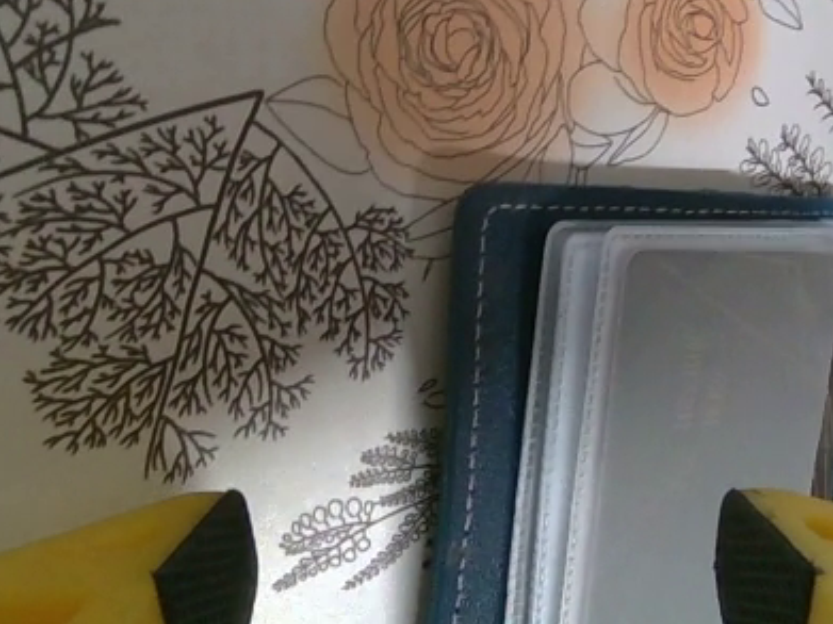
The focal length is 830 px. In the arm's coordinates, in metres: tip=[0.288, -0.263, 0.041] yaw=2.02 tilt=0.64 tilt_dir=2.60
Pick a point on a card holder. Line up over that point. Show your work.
Card holder: at (476, 418)
Where the gripper would land: (388, 455)
Offset right in the image ≈ 0.009 m
Offset up in the image ≈ 0.007 m
Image right, in the arm's axes = (cos(yaw), sin(yaw)) = (cos(2.02), sin(2.02)) = (-0.434, 0.901)
Image up, in the arm's axes = (-sin(yaw), cos(yaw)) = (-0.901, -0.434)
Move = offset right × image right + offset up × image up = 0.009 × (-0.434, 0.901) + 0.007 × (-0.901, -0.434) = (-0.010, 0.005) m
Target = tip + move = (0.288, -0.263) + (-0.010, 0.005) = (0.278, -0.258) m
Distance to move = √((-0.010)² + 0.005²) = 0.011 m
Lined up to begin with (within 0.02 m)? 0.011 < 0.02, so yes
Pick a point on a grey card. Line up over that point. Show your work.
Grey card: at (710, 418)
Where the gripper would land: (388, 455)
Offset right in the image ≈ 0.048 m
Offset up in the image ≈ 0.000 m
Image right, in the arm's axes = (cos(yaw), sin(yaw)) = (cos(2.02), sin(2.02)) = (-0.434, 0.901)
Image up, in the arm's axes = (-sin(yaw), cos(yaw)) = (-0.901, -0.434)
Move = offset right × image right + offset up × image up = 0.048 × (-0.434, 0.901) + 0.000 × (-0.901, -0.434) = (-0.021, 0.043) m
Target = tip + move = (0.288, -0.263) + (-0.021, 0.043) = (0.267, -0.220) m
Distance to move = √((-0.021)² + 0.043²) = 0.048 m
Lined up to begin with (within 0.02 m)? 0.048 ≥ 0.02, so no
